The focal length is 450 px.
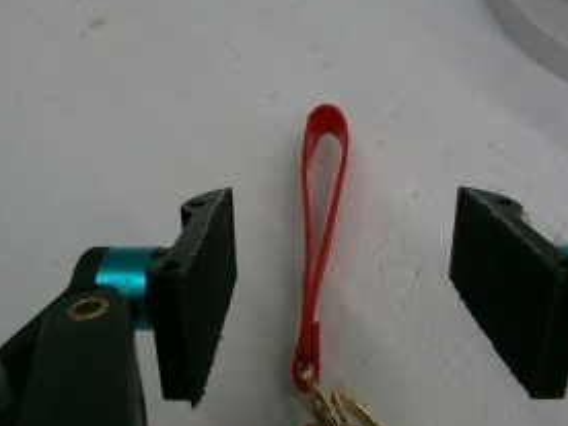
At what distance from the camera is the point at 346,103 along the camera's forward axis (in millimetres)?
203

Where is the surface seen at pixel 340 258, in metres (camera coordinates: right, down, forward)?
(0.021, 0.017, 0.167)

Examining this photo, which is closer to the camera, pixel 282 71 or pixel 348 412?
pixel 348 412

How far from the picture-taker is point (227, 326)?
0.512 feet

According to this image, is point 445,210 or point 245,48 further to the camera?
point 245,48

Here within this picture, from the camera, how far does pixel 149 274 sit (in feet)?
0.23

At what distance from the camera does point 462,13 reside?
23.1 cm

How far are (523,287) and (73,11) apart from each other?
0.846 feet

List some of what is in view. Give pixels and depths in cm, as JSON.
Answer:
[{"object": "strap", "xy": [322, 215], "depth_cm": 17.7}]

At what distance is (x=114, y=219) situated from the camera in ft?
0.59

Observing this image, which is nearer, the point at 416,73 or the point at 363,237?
the point at 363,237

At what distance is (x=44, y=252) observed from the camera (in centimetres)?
17.3

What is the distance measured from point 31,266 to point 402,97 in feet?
0.56

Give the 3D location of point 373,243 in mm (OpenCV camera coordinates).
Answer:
(34, 12, 169)

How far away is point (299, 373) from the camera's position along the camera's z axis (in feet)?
0.44

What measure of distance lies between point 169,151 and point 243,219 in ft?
0.16

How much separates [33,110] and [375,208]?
0.16 meters

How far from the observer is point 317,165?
18.9 centimetres
